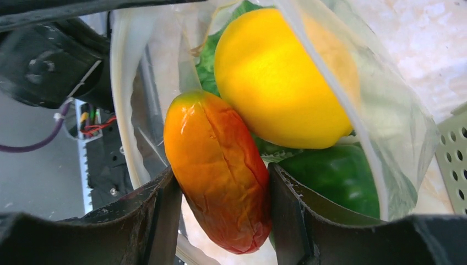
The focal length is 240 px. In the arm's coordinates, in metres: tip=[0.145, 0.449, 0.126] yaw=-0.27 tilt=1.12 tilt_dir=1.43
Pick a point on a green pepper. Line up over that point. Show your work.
Green pepper: pixel (331, 169)
Going straight down, the gripper lands at: (227, 167)
Gap right in the picture ≈ 0.060 m
Gap up in the picture ≈ -0.004 m
Picture right, in the arm's axes = (cos(yaw), sin(yaw)) = (cos(-0.27), sin(-0.27)) = (0.964, -0.267)
Picture up, in the arm's axes = (-sin(yaw), cos(yaw)) = (0.267, 0.964)
Move = gap right × picture right + gap up × picture up = 0.060 × (0.964, -0.267) + (-0.004) × (0.267, 0.964) = (0.057, -0.020) m
Target = tip + move = (0.145, 0.449) + (0.057, -0.020) = (0.202, 0.429) m
Distance to move = √(0.057² + (-0.020)²) = 0.060 m
Lined up already (within 0.02 m)? 0.060 ≥ 0.02, so no
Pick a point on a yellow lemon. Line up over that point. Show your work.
Yellow lemon: pixel (273, 86)
Going straight down, the gripper lands at: (227, 167)
Gap right in the picture ≈ 0.033 m
Gap up in the picture ≈ 0.034 m
Picture right, in the arm's axes = (cos(yaw), sin(yaw)) = (cos(-0.27), sin(-0.27)) = (0.964, -0.267)
Picture up, in the arm's axes = (-sin(yaw), cos(yaw)) = (0.267, 0.964)
Move = gap right × picture right + gap up × picture up = 0.033 × (0.964, -0.267) + 0.034 × (0.267, 0.964) = (0.041, 0.024) m
Target = tip + move = (0.145, 0.449) + (0.041, 0.024) = (0.186, 0.473) m
Distance to move = √(0.041² + 0.024²) = 0.048 m
Lined up already (within 0.02 m)? 0.048 ≥ 0.02, so no
